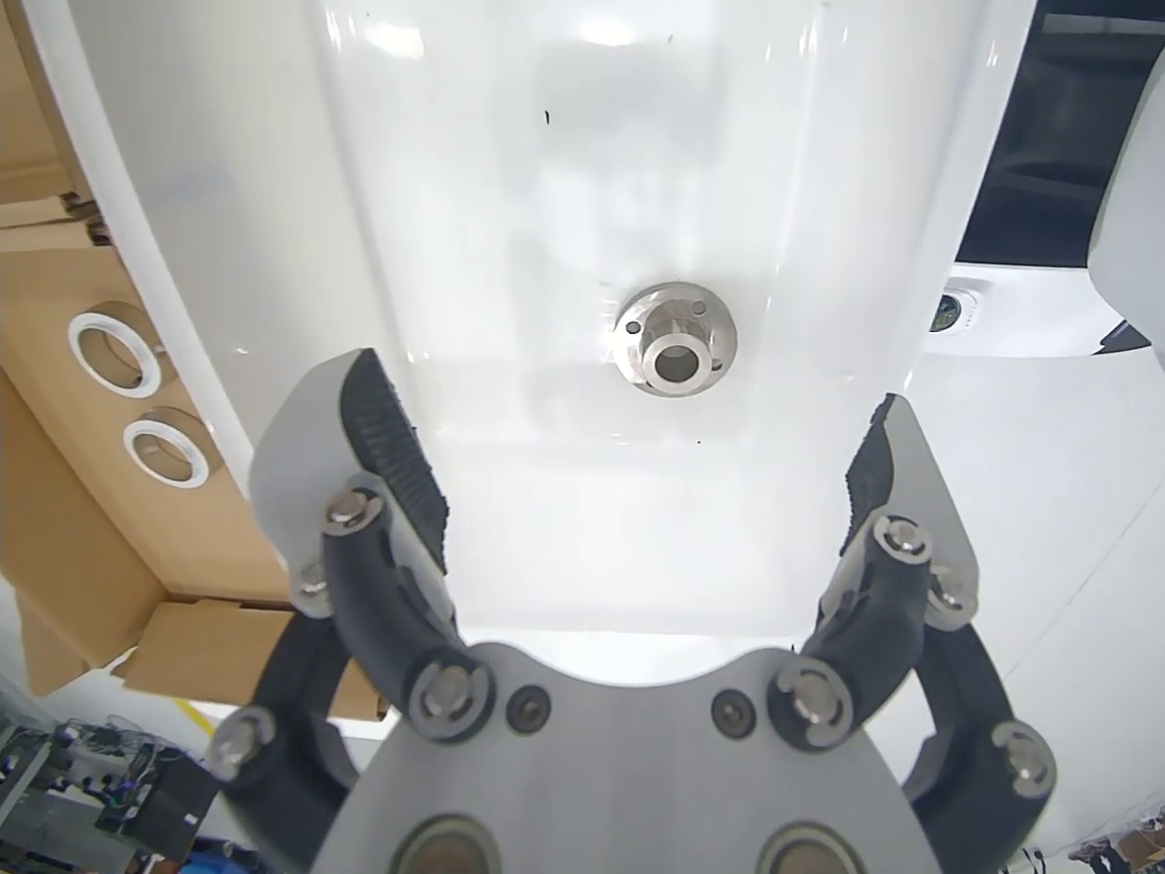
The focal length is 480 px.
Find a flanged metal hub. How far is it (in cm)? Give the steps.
Position in the image: (674, 335)
Edges: (613, 345), (735, 334)
Apparent span = √((735 − 613)² + (345 − 334)²) = 122 px
Actual span ≈ 5.5 cm
Distance from the camera = focal length × actual span / apparent span = 480 × 5.5 / 122 = 21.6 cm
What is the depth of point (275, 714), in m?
0.07
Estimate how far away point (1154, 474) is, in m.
1.19
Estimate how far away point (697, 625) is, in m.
0.35
